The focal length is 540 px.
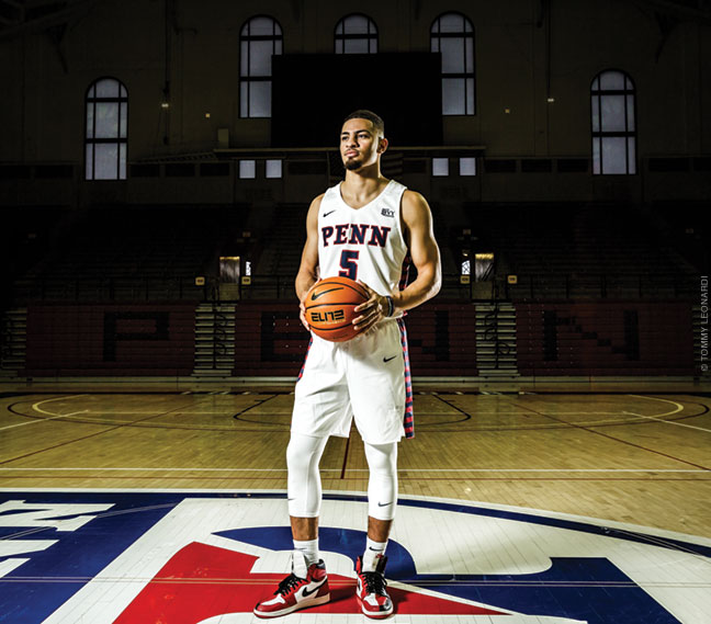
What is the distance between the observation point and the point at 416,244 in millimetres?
1866

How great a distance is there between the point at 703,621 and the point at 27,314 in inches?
521

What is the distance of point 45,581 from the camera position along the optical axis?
1.80m

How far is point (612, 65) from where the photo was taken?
16594 mm

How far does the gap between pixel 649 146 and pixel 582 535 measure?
57.7ft

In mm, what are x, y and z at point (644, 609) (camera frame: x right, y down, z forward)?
(885, 910, 1643)

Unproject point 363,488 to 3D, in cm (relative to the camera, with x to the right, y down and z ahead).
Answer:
(5, 102, 310)

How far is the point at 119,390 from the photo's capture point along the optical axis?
31.3ft

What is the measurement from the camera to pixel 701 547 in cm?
213

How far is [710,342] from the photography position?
1184 centimetres

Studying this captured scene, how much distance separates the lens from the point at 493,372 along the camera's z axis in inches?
459

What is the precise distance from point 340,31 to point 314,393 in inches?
678

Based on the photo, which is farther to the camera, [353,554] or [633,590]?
[353,554]

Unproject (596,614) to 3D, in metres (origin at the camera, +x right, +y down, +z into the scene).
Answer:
(0.72, 0.91, 1.61)

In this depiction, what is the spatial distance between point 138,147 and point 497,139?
36.9 ft

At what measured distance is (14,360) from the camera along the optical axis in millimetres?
12016

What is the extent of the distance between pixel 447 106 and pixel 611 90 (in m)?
5.13

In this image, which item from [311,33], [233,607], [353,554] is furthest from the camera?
[311,33]

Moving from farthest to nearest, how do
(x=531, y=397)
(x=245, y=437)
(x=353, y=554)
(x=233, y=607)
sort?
1. (x=531, y=397)
2. (x=245, y=437)
3. (x=353, y=554)
4. (x=233, y=607)

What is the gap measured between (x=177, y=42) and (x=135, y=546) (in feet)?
58.9

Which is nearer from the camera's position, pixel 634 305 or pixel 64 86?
pixel 634 305

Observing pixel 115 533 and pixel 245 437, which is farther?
pixel 245 437

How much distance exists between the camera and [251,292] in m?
13.3
